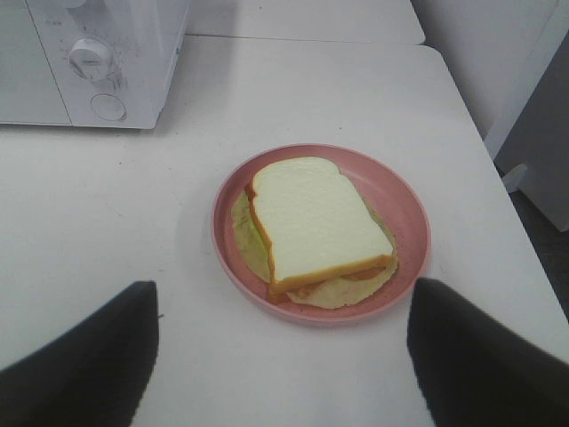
how far ahead along the gripper direction is the sandwich at pixel (316, 221)
Answer in millimeters. Roughly is fine.
254mm

Is the sandwich at pixel (316, 221) leftwards compared to the claw? (yes/no)
no

how far till the fingertips are even with the round pink plate at pixel (404, 208)
Answer in millimeters. Roughly is fine.
309mm

Where is the round pink plate at pixel (404, 208) left-right relative to the gripper fingers, and how far, in millimeters? Roughly is fine.
127mm right

